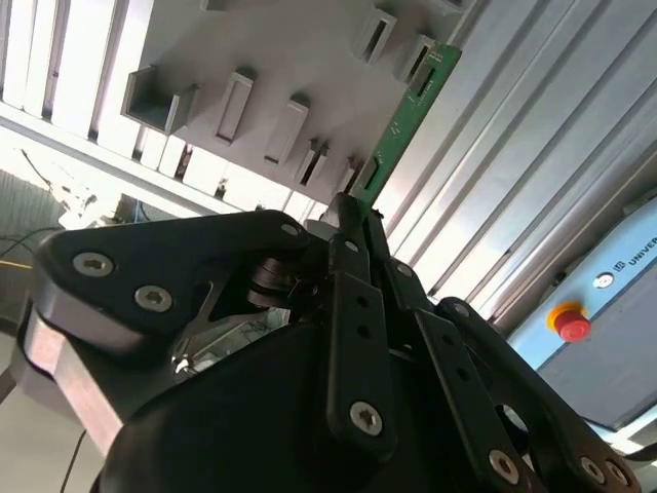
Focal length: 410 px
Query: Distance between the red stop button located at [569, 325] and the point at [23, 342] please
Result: 41.2 cm
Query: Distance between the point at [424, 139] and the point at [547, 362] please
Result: 27.5 cm
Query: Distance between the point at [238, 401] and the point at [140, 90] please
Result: 30.3 cm
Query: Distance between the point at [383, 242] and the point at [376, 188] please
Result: 2.6 cm
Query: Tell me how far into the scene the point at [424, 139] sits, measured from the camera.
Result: 34.9 cm
